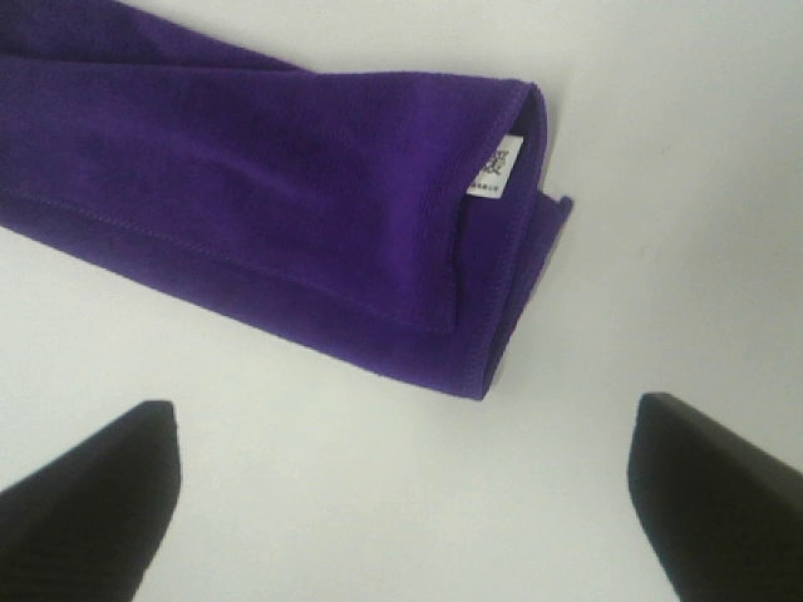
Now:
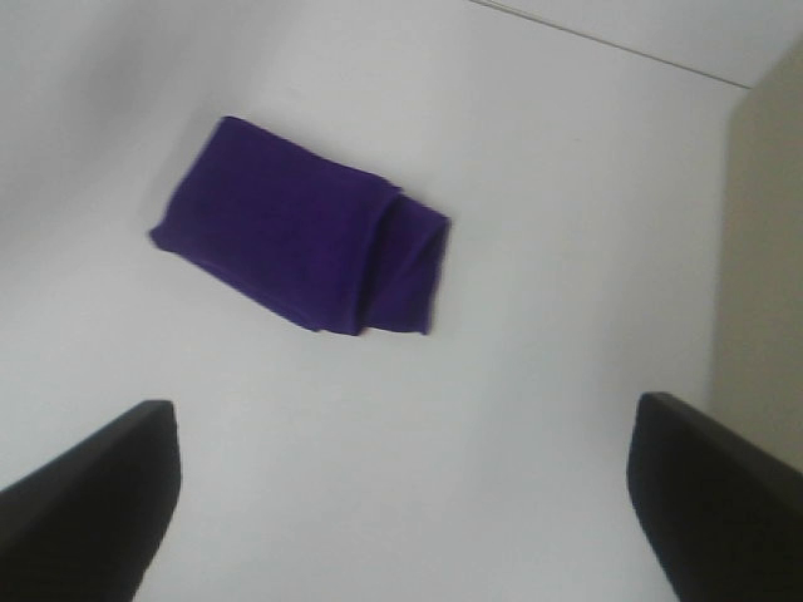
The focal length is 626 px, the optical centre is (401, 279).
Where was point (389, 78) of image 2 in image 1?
out of view
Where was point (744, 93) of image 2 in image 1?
out of view
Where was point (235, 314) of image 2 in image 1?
[185, 339]
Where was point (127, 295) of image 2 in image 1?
[17, 283]
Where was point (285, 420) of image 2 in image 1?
[258, 529]
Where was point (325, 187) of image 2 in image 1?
[348, 130]
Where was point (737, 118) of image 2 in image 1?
out of view
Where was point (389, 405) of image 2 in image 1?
[434, 535]
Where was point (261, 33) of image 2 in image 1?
out of view
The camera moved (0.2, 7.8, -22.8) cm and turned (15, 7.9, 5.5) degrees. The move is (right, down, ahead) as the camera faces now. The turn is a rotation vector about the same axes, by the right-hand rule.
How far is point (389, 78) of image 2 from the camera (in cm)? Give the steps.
Same point in image 1: out of view, so can't triangulate
Depth by eye ≈ 50.3 cm
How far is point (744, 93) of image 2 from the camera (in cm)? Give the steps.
Same point in image 1: out of view, so can't triangulate
Depth by eye ≈ 49.2 cm
